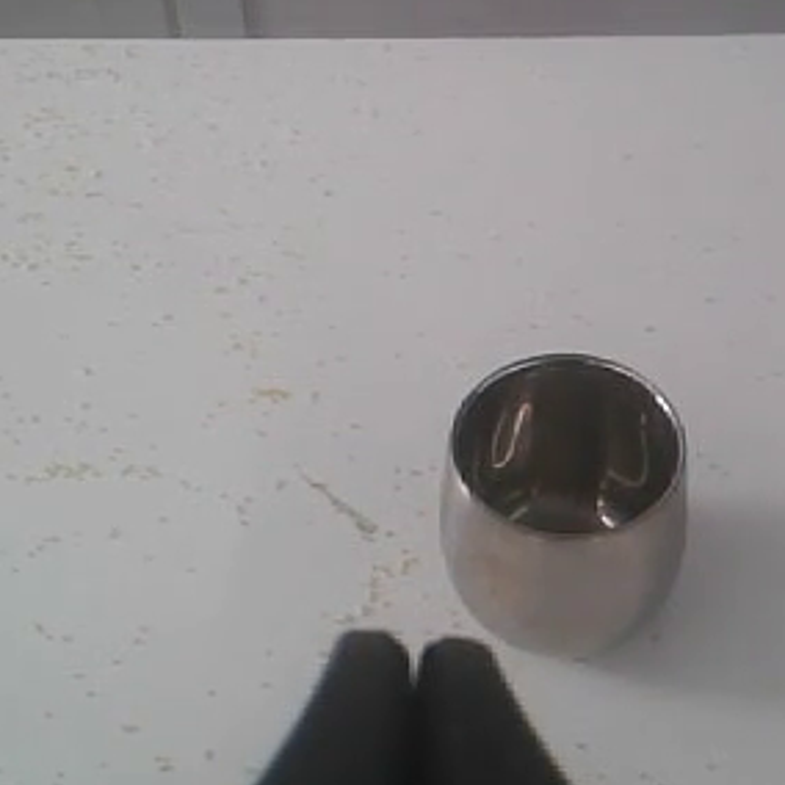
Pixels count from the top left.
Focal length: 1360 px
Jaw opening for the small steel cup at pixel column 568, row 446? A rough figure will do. around 70mm
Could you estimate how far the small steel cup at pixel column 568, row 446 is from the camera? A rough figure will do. around 440mm
